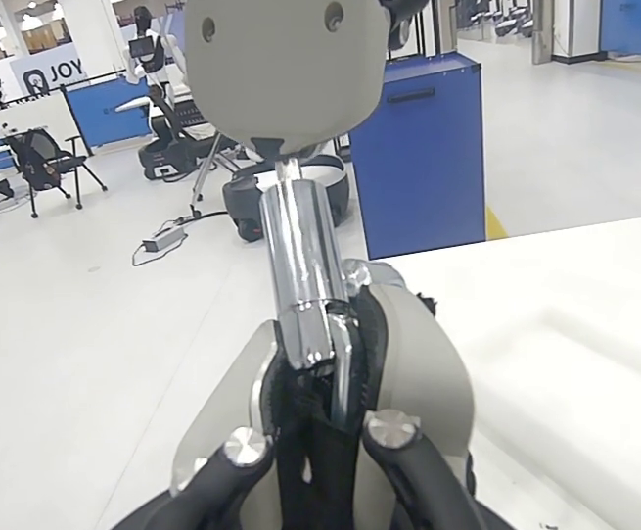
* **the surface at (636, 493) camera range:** 0.3 m
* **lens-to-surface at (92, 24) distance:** 6.1 m
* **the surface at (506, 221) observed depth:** 2.5 m
